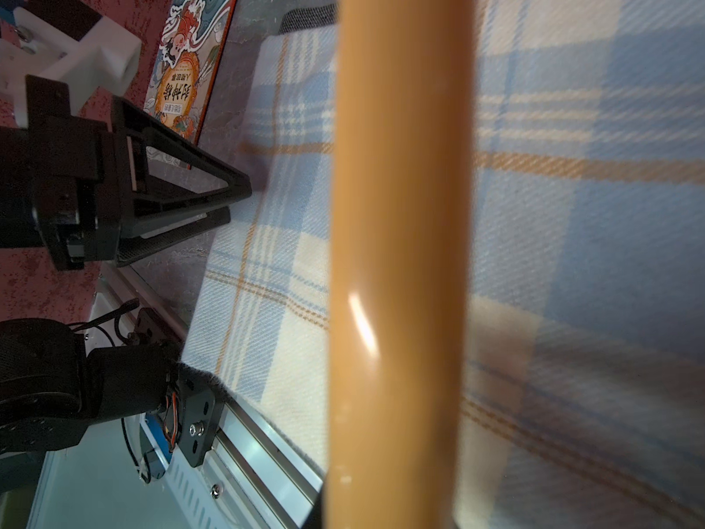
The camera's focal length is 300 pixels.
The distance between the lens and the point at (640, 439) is 9.3 centimetres.
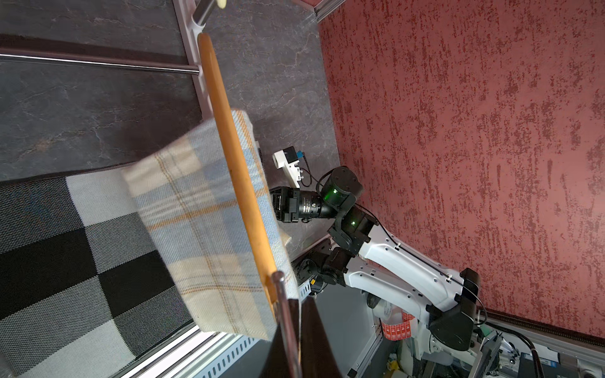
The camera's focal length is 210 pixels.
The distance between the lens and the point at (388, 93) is 69.4 centimetres.
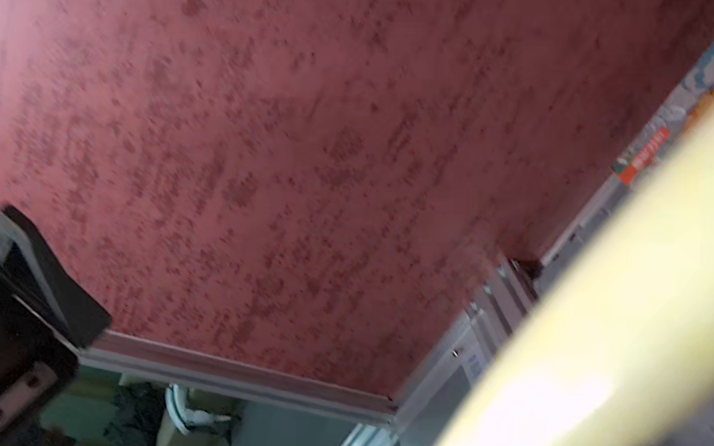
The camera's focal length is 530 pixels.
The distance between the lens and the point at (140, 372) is 65.5 centimetres.
